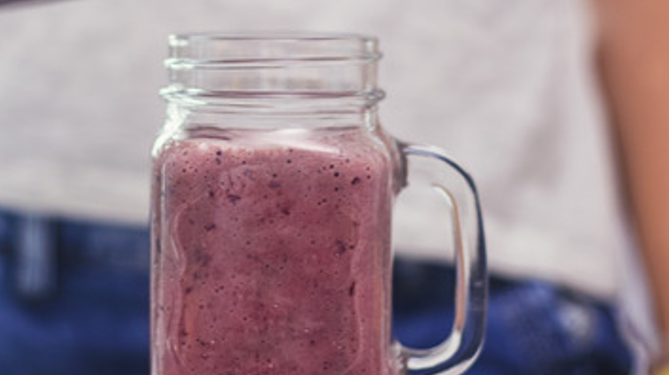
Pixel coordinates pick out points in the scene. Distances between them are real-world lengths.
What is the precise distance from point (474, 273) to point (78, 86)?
1.24 feet

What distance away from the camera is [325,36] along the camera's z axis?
59cm

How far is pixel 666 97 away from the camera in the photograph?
0.99m

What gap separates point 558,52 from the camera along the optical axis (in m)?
1.01

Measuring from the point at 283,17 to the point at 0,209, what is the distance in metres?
0.23

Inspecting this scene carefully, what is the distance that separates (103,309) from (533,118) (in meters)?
0.33

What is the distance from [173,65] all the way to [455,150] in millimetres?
384

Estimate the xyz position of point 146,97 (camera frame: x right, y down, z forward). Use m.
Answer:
(-0.13, -0.06, 0.92)

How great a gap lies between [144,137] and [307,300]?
14.8 inches

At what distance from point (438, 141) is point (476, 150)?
27mm

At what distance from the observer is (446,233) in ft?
2.89

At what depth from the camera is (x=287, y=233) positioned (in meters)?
0.57

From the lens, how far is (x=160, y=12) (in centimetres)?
91

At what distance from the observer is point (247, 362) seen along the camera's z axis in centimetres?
57

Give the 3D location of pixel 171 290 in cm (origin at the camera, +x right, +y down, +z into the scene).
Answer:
(-7, 4, 58)

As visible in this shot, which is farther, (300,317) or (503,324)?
(503,324)

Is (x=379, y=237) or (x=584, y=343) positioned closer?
(x=379, y=237)

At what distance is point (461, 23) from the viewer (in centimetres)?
95

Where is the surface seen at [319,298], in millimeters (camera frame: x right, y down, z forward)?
(-6, 47, 572)

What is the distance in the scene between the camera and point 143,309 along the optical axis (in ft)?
2.94

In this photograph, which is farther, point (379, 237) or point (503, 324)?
point (503, 324)
